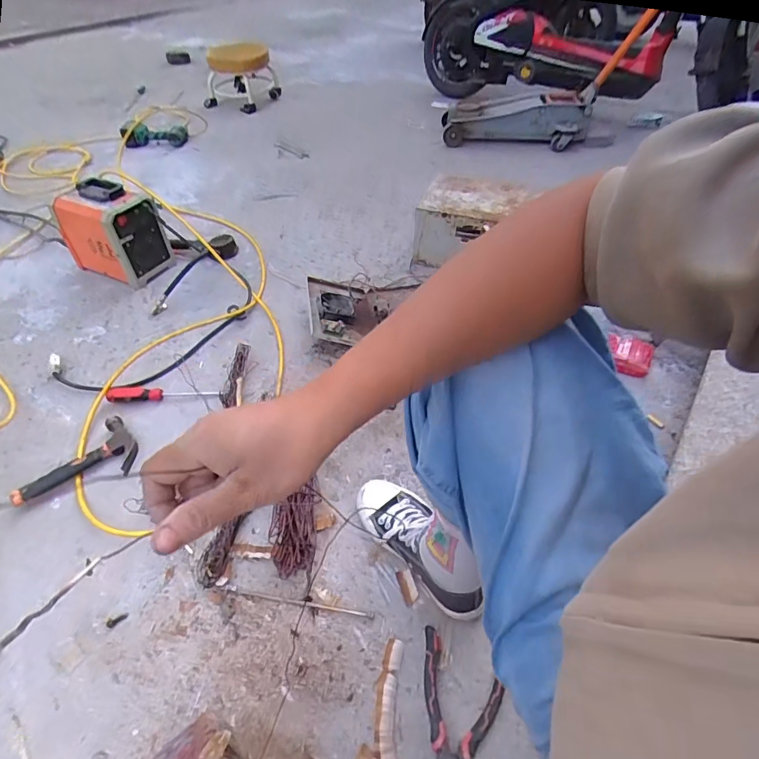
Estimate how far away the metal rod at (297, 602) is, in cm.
68.6
